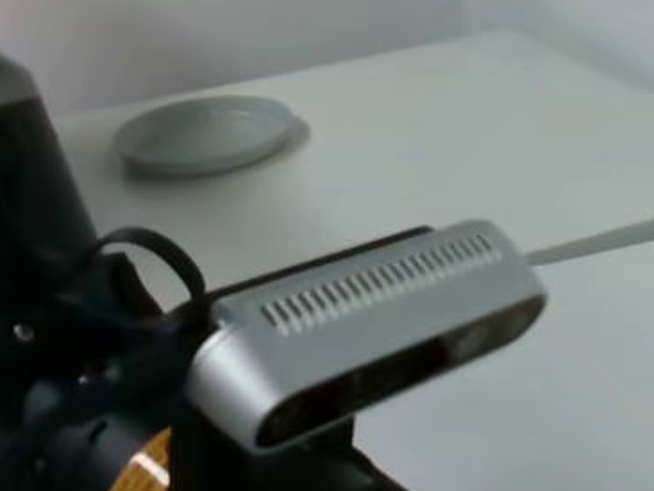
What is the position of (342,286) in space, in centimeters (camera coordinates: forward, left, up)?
(24.1, -0.3, -0.9)

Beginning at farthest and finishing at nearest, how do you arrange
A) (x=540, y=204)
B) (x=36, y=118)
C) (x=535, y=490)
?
(x=540, y=204), (x=535, y=490), (x=36, y=118)

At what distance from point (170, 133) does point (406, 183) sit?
327 millimetres

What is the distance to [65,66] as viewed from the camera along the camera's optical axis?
1.661 meters

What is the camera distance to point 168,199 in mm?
1062

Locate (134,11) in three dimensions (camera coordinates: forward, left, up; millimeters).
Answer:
(1640, 276, 337)

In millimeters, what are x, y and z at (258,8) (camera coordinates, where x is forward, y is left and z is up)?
(1667, 100, 352)

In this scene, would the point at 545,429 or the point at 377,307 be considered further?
the point at 545,429

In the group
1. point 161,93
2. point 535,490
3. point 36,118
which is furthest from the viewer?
point 161,93

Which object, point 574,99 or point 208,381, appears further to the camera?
point 574,99

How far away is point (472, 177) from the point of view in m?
1.018

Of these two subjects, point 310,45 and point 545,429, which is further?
point 310,45

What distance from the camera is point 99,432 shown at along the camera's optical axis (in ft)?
0.927

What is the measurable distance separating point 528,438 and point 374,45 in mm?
1170

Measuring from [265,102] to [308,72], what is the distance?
0.432 ft

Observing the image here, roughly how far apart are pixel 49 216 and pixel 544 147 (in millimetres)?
802

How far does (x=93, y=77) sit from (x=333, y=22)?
1.203 ft

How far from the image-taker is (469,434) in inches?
25.32

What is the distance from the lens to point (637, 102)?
44.32 inches

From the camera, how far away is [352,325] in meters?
0.235

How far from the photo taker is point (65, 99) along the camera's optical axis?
1682mm

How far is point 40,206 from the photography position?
0.315 m

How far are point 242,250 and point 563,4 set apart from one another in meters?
0.620
